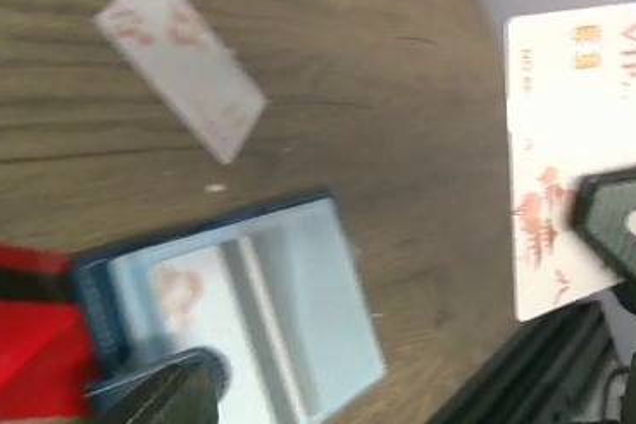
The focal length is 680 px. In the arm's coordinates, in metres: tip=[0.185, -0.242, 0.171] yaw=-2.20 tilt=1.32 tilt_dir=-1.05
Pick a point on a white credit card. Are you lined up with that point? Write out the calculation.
White credit card: pixel (579, 71)
Spot straight below the gripper: left of the picture
Offset right in the picture ≈ 0.056 m
Offset up in the picture ≈ 0.100 m
Picture right, in the arm's axes = (cos(yaw), sin(yaw)) = (cos(-2.20), sin(-2.20)) = (-0.589, -0.808)
Picture up, in the arm's axes = (-sin(yaw), cos(yaw)) = (0.808, -0.589)
Move = offset right · picture right + offset up · picture up = 0.056 · (-0.589, -0.808) + 0.100 · (0.808, -0.589) = (0.048, -0.104) m
Target = tip + move = (0.185, -0.242) + (0.048, -0.104) = (0.233, -0.346) m
Length of the move = √(0.048² + (-0.104)²) = 0.115 m
Lined up (within 0.02 m)? 0.115 ≥ 0.02, so no
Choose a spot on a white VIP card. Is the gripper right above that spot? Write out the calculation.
White VIP card: pixel (152, 23)
Spot straight below the gripper: left of the picture
Offset right in the picture ≈ 0.028 m
Offset up in the picture ≈ 0.201 m
Picture right, in the arm's axes = (cos(yaw), sin(yaw)) = (cos(-2.20), sin(-2.20)) = (-0.589, -0.808)
Picture up, in the arm's axes = (-sin(yaw), cos(yaw)) = (0.808, -0.589)
Move = offset right · picture right + offset up · picture up = 0.028 · (-0.589, -0.808) + 0.201 · (0.808, -0.589) = (0.146, -0.141) m
Target = tip + move = (0.185, -0.242) + (0.146, -0.141) = (0.331, -0.383) m
Length of the move = √(0.146² + (-0.141)²) = 0.203 m
Lined up (within 0.02 m)? 0.203 ≥ 0.02, so no
